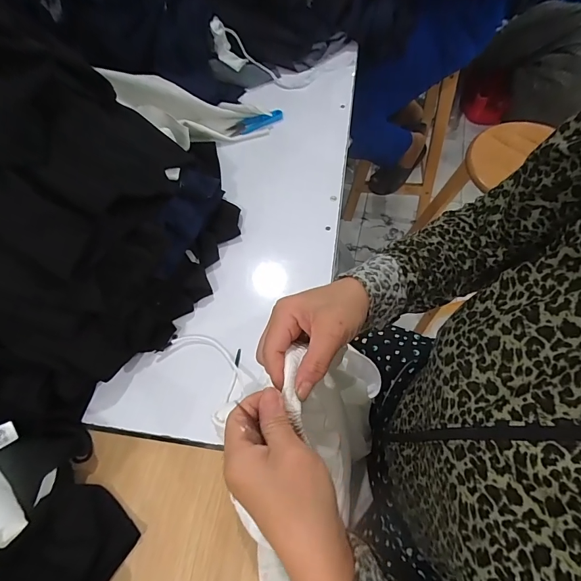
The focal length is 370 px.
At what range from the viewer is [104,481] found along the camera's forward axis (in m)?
0.458

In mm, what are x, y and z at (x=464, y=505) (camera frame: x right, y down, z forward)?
(118, 146, 251)

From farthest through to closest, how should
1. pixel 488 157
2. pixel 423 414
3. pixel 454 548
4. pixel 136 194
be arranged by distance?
pixel 488 157 → pixel 136 194 → pixel 423 414 → pixel 454 548

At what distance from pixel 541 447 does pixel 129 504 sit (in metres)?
0.443

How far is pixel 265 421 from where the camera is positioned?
26.5 cm

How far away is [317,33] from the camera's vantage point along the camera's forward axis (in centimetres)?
80.8

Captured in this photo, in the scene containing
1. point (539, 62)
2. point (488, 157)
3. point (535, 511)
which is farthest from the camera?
point (539, 62)

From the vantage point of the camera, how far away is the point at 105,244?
0.437 m

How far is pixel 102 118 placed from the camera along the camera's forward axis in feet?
1.534

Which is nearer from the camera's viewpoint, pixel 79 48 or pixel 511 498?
pixel 511 498

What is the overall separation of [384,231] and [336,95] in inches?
31.68

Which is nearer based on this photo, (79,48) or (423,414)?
(423,414)

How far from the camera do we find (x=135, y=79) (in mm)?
660

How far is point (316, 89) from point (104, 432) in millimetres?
738

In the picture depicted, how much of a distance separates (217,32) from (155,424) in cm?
73.1

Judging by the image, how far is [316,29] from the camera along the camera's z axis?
2.636 ft

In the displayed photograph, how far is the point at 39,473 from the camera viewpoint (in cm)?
42.8

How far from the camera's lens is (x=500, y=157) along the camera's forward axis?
0.861 meters

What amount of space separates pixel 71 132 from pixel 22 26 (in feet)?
0.436

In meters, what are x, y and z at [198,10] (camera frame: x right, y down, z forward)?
(-0.176, -0.533, 0.703)

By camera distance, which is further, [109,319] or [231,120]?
[231,120]

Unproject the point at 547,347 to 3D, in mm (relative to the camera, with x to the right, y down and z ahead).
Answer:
(160, 35, 229)
